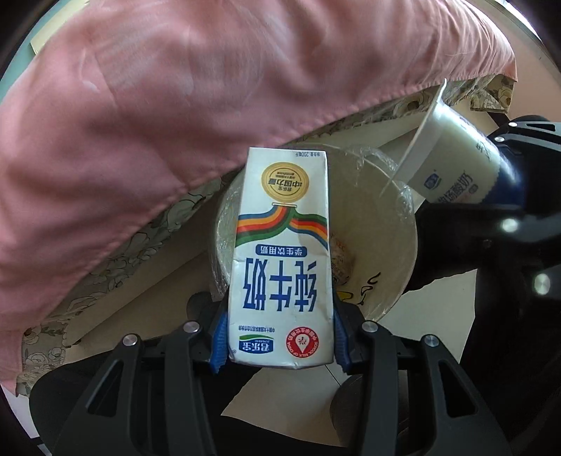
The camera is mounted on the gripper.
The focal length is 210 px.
Query: How about the milk carton located at (x=281, y=295), does it exceed 0.74 inches across? True or false?
Result: True.
Query: Let me check the distance from the pink bedsheet located at (x=144, y=100) to the milk carton located at (x=281, y=295). No need to be exact. Spell it out.
Result: Four inches.
Query: Where along the depth axis is the pink bedsheet located at (x=144, y=100), counting from the camera? No need to be exact. Spell it out.
Result: Three inches.
